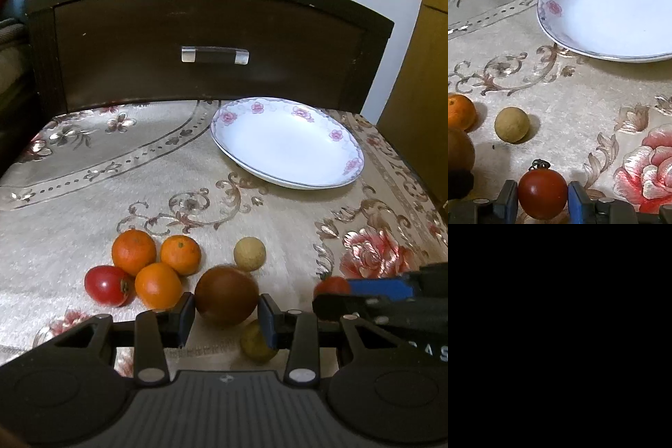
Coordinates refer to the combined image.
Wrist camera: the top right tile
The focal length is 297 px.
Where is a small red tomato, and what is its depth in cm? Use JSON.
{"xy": [543, 193], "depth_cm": 13.6}
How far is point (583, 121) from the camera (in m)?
0.213
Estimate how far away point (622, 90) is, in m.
0.218
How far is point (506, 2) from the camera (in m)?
0.339
